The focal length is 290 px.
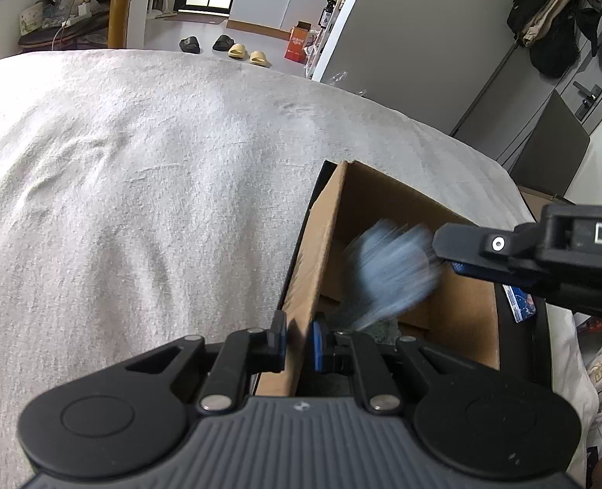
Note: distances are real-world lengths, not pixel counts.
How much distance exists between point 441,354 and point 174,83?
20.00 inches

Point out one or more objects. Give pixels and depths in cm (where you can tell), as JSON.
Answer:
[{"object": "white blanket", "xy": [149, 193], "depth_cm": 25.5}, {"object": "brown cardboard box", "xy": [323, 240], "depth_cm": 15.4}, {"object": "blue cloth", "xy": [393, 271]}]

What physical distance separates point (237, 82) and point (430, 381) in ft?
1.705

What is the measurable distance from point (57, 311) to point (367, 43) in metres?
1.470

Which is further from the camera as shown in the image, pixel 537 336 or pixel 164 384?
pixel 537 336

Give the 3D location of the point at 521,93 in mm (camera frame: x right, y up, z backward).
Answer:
(1081, 748, -949)

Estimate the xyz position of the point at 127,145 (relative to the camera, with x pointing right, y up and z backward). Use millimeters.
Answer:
(-209, 121, -288)

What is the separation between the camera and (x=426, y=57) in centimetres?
112.2

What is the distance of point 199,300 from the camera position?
20.9 cm

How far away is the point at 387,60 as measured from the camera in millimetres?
1162

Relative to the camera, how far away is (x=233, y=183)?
0.293 metres

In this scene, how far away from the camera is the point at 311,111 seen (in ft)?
1.481

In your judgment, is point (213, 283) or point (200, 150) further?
point (200, 150)

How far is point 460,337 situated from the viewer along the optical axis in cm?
19.4

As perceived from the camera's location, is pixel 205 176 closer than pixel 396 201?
No

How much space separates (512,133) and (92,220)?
1.548 meters

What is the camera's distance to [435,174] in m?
0.466

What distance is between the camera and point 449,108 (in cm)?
135.1
